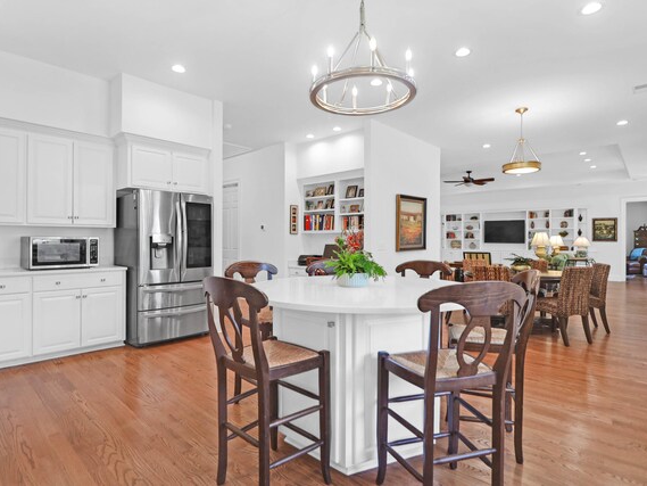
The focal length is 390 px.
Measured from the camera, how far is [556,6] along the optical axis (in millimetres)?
2849

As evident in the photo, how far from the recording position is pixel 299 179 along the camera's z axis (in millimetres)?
6704

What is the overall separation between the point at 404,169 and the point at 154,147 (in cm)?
362

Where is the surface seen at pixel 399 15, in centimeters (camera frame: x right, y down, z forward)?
(58, -174, 297)

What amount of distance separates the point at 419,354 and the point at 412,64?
301cm

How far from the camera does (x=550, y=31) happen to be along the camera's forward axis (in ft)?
10.5

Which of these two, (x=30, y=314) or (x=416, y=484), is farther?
(x=30, y=314)

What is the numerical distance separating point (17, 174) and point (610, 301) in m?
9.21

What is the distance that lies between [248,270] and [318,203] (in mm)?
3770

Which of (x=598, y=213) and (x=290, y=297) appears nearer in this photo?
(x=290, y=297)

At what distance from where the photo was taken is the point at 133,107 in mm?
4089

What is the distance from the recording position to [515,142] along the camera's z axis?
6718 millimetres

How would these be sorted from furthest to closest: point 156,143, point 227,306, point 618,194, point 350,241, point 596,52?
1. point 618,194
2. point 156,143
3. point 596,52
4. point 350,241
5. point 227,306

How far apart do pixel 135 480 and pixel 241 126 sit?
490 cm

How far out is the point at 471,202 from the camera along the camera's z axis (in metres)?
13.0

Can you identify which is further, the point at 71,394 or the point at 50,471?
the point at 71,394

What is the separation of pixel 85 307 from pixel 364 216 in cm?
358

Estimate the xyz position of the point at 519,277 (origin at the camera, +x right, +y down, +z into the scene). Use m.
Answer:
(1.09, 0.19, 2.16)

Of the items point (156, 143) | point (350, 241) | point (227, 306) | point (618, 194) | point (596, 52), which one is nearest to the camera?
point (227, 306)

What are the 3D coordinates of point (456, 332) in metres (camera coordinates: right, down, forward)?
(0.78, 0.53, 2.27)

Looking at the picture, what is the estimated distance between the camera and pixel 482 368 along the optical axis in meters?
1.77

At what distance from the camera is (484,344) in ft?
5.40

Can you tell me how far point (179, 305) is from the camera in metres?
4.38
